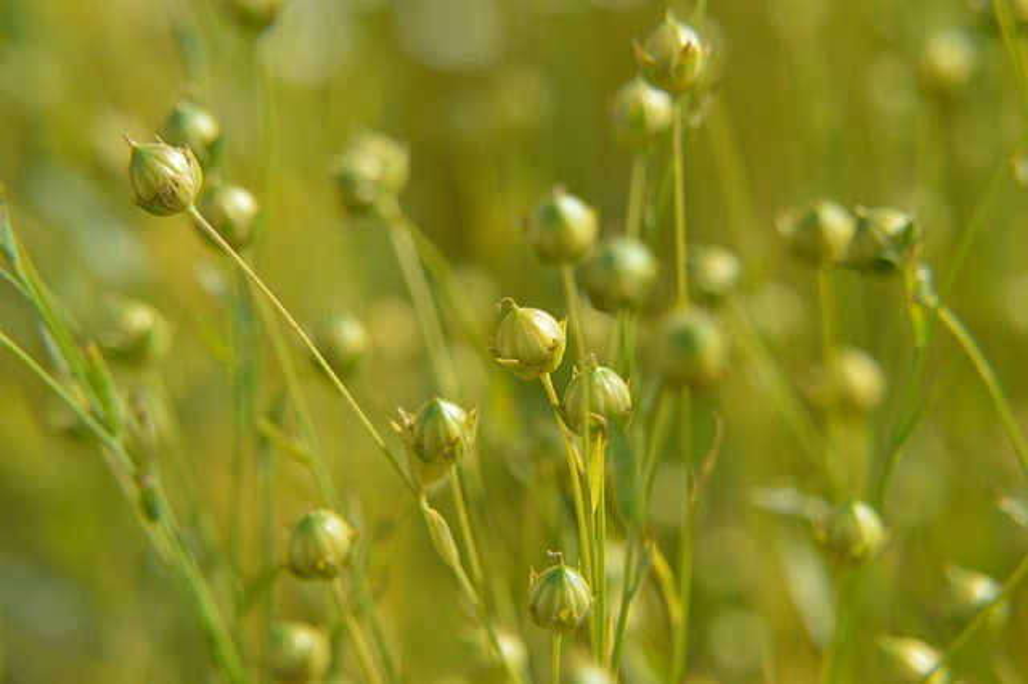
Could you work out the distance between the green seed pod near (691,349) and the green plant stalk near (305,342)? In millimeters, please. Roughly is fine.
The distance is about 37mm.
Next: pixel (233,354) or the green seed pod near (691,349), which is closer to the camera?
Closer: the green seed pod near (691,349)
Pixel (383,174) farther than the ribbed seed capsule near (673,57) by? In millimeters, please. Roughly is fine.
47mm farther.
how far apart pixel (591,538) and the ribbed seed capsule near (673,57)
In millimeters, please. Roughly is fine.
Best guess: 52mm.
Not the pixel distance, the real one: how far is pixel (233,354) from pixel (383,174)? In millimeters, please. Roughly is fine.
Somewhere around 34mm.
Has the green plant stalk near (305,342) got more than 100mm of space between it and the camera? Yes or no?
yes
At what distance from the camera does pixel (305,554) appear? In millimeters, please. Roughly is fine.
204mm or so.
